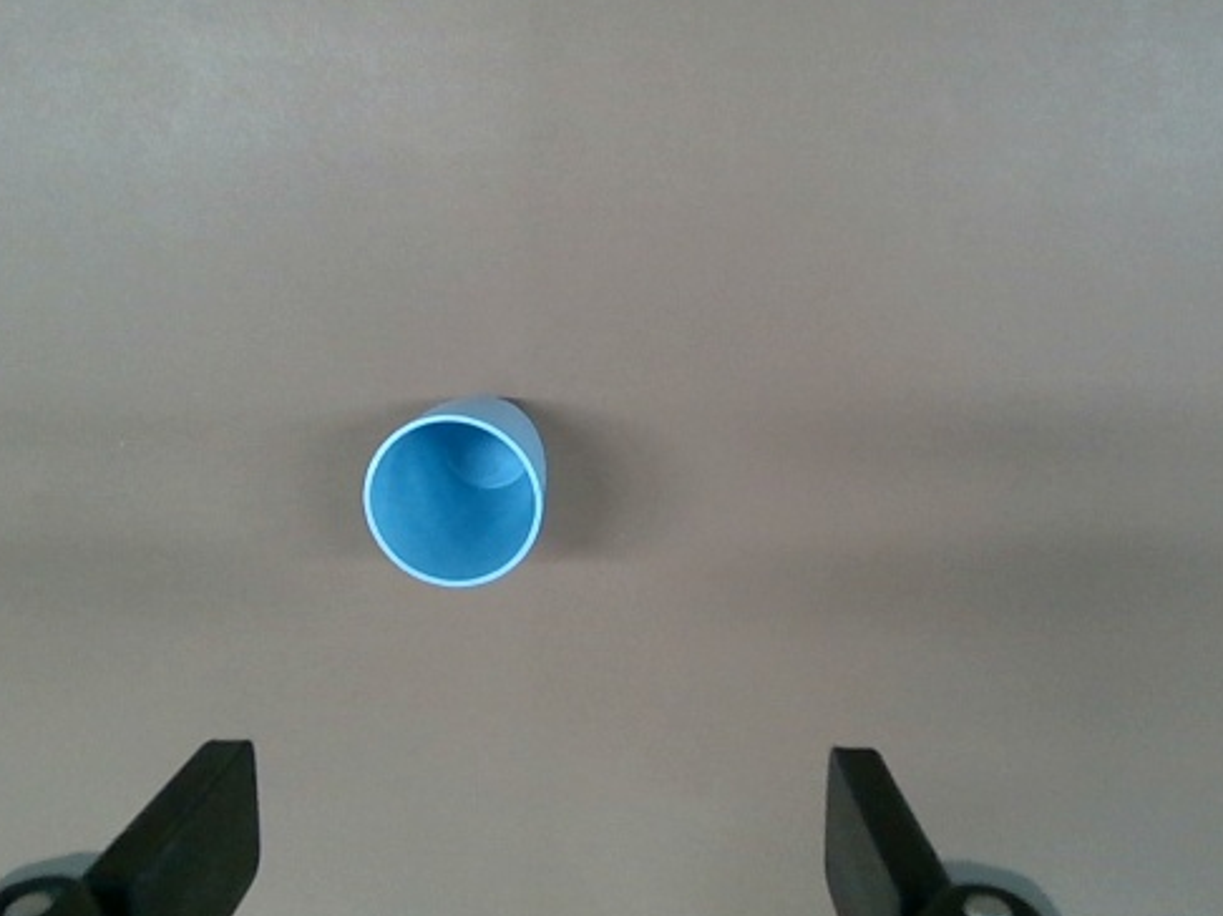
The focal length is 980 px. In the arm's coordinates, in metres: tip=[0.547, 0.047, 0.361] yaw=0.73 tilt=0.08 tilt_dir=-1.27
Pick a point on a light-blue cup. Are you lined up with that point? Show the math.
Light-blue cup: pixel (454, 486)
Where the gripper would land: (609, 400)
Gap right in the image ≈ -0.083 m
Gap up in the image ≈ -0.043 m
Image right, in the arm's axes = (cos(yaw), sin(yaw)) = (cos(0.73), sin(0.73)) = (0.745, 0.667)
Image up, in the arm's axes = (-sin(yaw), cos(yaw)) = (-0.667, 0.745)
Move = gap right × image right + gap up × image up = -0.083 × (0.745, 0.667) + (-0.043) × (-0.667, 0.745) = (-0.033, -0.087) m
New position = tip + move = (0.547, 0.047) + (-0.033, -0.087) = (0.514, -0.040) m
Distance to move = √((-0.033)² + (-0.087)²) = 0.093 m
Lined up (within 0.02 m)? 0.093 ≥ 0.02, so no
